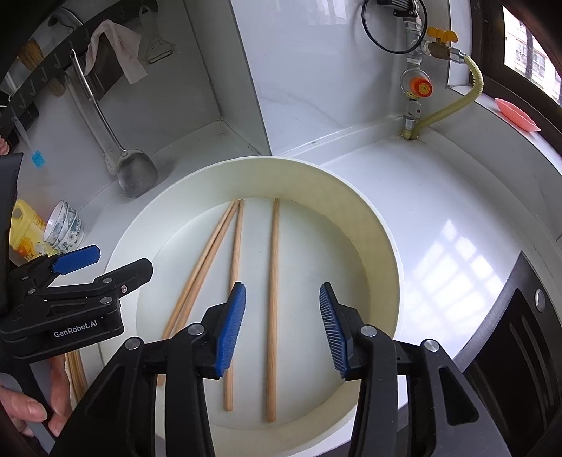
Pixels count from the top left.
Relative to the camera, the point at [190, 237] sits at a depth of 259 mm.
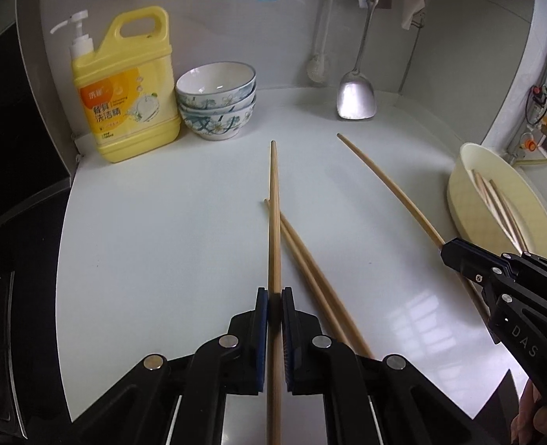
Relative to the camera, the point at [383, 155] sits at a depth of 373 mm.
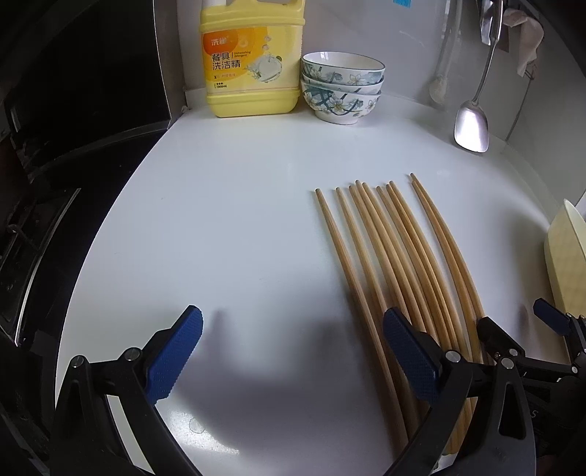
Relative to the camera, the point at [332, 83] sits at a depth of 226 mm.
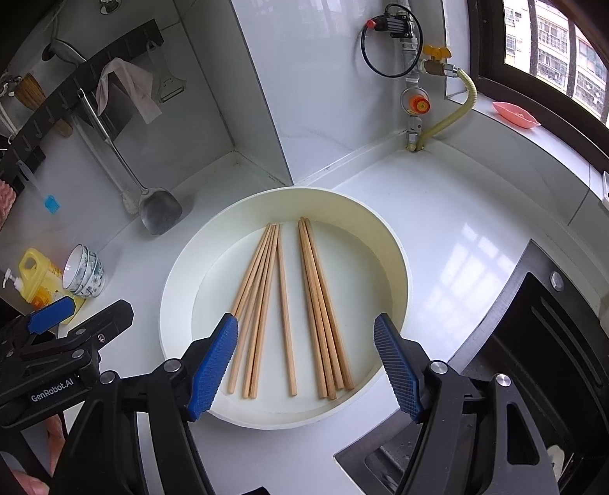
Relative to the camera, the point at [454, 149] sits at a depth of 383 mm.
